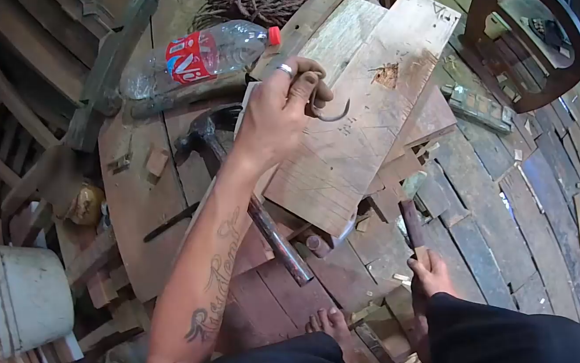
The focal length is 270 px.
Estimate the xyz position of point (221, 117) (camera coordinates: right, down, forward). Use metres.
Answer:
(-0.117, -0.107, 0.440)

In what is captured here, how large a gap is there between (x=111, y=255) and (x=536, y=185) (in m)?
1.595

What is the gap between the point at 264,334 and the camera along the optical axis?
1.052m

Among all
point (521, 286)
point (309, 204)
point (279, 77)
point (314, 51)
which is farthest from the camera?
point (521, 286)

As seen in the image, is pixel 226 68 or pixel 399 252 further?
pixel 399 252

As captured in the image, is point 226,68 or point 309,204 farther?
point 226,68

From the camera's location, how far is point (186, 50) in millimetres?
391

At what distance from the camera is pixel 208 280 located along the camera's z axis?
0.247m

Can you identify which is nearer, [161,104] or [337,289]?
[161,104]

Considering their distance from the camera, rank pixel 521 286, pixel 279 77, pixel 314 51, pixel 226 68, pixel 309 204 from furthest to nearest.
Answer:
pixel 521 286 → pixel 226 68 → pixel 314 51 → pixel 309 204 → pixel 279 77

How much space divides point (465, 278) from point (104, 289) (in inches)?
49.86

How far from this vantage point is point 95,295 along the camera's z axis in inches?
21.40

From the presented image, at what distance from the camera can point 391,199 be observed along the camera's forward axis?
2.678 ft

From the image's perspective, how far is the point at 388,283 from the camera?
0.971 metres

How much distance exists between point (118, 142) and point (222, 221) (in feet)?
1.306

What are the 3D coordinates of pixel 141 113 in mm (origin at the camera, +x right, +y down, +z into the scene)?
(-306, -140, 480)

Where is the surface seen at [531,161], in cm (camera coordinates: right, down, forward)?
(109.6, -11.6, 87.7)

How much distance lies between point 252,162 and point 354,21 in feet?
1.071

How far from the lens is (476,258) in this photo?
88.7cm

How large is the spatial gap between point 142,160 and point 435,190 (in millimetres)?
976

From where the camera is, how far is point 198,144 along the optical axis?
0.413 metres

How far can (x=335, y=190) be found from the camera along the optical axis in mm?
357

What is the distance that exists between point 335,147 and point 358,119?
5.3cm
